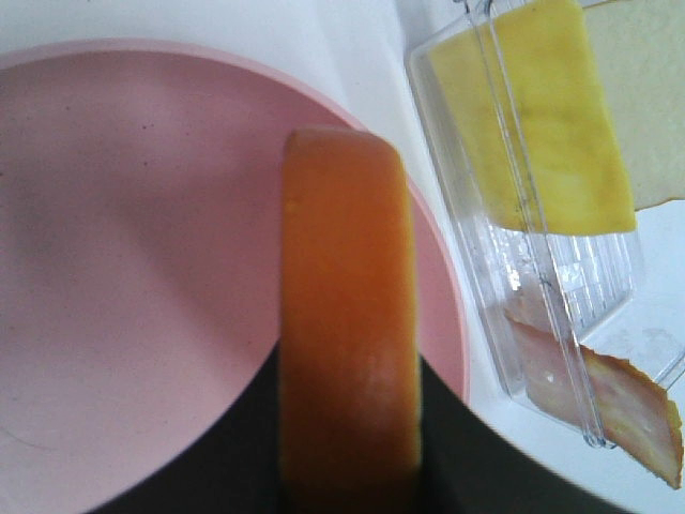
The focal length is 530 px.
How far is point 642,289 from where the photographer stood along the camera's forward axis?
12.69 inches

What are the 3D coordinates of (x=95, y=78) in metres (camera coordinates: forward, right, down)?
(0.141, -0.065, -0.041)

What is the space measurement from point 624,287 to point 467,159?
160 mm

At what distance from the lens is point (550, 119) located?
18.1 cm

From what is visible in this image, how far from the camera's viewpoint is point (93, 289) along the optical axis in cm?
15.5

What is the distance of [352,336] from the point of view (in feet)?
0.220

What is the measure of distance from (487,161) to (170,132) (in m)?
0.122

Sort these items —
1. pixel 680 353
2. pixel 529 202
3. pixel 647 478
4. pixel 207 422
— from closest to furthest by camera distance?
pixel 207 422 < pixel 529 202 < pixel 680 353 < pixel 647 478

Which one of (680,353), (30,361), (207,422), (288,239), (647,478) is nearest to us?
(288,239)

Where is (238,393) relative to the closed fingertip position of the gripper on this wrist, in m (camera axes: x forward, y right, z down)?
(0.059, -0.035, 0.022)

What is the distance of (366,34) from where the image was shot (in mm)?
218

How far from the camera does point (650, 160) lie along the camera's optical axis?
0.858ft

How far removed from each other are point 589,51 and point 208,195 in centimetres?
12.9

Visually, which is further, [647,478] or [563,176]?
[647,478]

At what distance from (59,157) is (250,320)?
77mm

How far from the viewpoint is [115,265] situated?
15.9 cm

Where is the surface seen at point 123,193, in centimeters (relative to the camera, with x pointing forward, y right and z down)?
(15.9, -6.5, -1.2)

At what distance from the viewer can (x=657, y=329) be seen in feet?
0.934

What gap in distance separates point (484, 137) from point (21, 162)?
0.157m

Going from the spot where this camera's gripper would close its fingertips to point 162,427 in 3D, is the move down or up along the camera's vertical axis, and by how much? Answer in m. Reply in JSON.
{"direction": "down", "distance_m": 0.029}

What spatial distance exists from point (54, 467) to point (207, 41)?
14.0 cm

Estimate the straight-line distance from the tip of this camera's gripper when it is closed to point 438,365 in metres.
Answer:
0.099

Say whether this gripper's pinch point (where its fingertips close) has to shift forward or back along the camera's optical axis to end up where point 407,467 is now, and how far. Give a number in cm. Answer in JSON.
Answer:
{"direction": "back", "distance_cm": 5.2}

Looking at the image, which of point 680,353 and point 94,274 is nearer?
point 94,274

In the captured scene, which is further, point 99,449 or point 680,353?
point 680,353

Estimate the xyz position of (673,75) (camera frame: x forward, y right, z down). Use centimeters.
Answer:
(24.4, 15.3, -7.2)

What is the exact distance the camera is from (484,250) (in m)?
0.237
